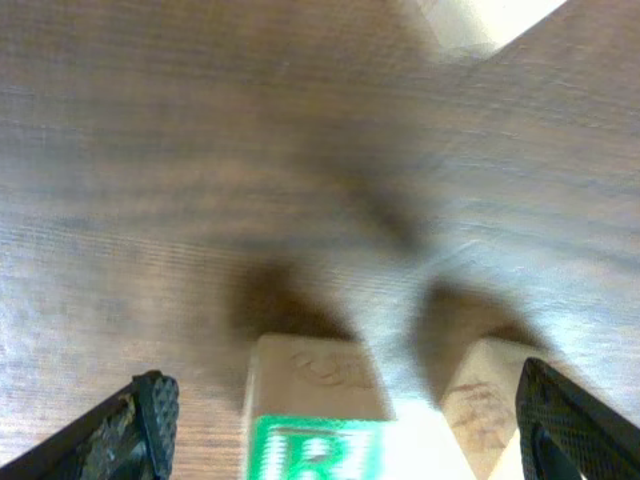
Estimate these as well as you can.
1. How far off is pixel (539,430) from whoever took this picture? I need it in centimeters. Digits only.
8.1
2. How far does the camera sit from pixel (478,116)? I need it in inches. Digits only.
4.0
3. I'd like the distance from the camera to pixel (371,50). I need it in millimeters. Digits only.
93
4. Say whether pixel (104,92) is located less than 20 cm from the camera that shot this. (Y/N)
Y
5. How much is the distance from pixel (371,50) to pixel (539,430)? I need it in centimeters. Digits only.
8.4
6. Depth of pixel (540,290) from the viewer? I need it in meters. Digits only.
0.119
